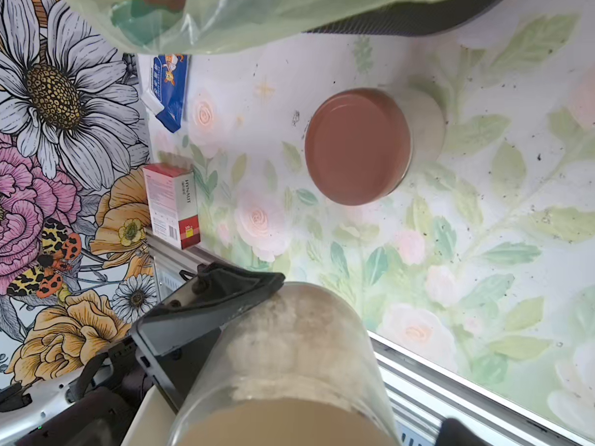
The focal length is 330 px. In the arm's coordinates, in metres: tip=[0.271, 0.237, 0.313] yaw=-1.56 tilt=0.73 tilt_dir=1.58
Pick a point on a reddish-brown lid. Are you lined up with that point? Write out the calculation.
Reddish-brown lid: pixel (359, 134)
Where the gripper would land if lowered vertically: (500, 185)
Error right in the picture ≈ -0.080 m
Error up in the picture ≈ 0.047 m
Picture right, in the arm's axes = (cos(yaw), sin(yaw)) = (cos(-1.56), sin(-1.56)) = (0.011, -1.000)
Picture up, in the arm's axes = (-sin(yaw), cos(yaw)) = (1.000, 0.011)
Move = error right × picture right + error up × picture up = -0.080 × (0.011, -1.000) + 0.047 × (1.000, 0.011) = (0.046, 0.081) m
Goal = tip + move = (0.271, 0.237) + (0.046, 0.081) = (0.317, 0.318) m
Length of the move = √(0.046² + 0.081²) = 0.093 m
Lined up (within 0.02 m)? 0.093 ≥ 0.02, so no
